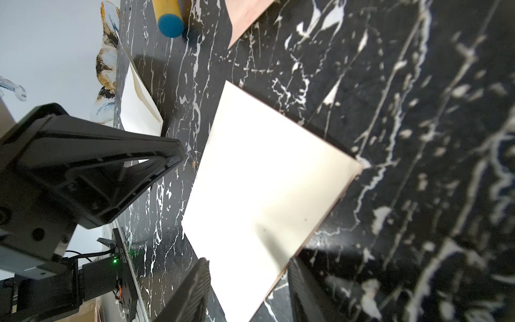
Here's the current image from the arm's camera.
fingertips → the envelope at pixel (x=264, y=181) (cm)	4.4
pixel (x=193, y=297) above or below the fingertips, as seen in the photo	below
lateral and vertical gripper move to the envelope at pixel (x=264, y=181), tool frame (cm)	0.8 right, then 2.8 up
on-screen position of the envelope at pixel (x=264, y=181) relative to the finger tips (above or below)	above
